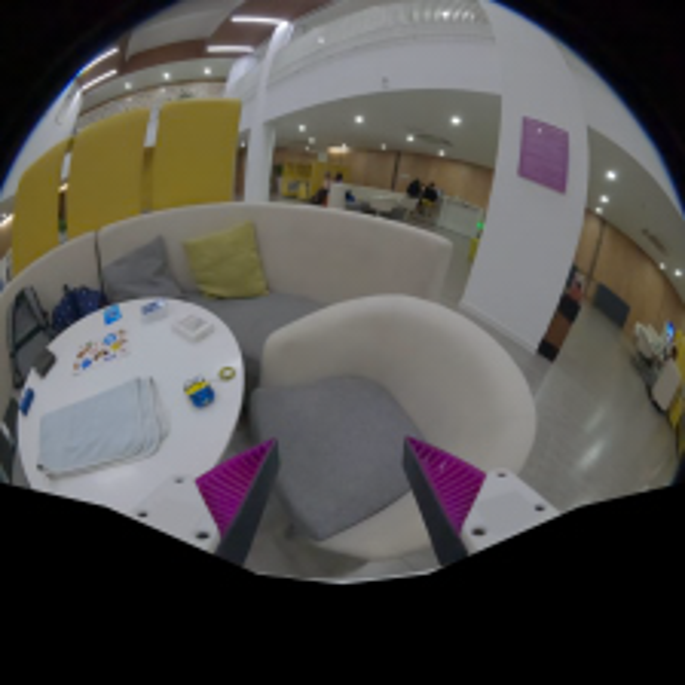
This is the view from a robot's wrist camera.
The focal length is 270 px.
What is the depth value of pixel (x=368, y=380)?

The z-distance from the camera to pixel (x=368, y=380) is 88.2 cm.

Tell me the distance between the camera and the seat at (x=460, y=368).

The camera sees the seat at (x=460, y=368) at a depth of 68.0 cm.

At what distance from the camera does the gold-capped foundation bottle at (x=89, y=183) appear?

I don't see a gold-capped foundation bottle.

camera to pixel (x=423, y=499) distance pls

The picture puts pixel (x=423, y=499) at a depth of 10.5 cm.

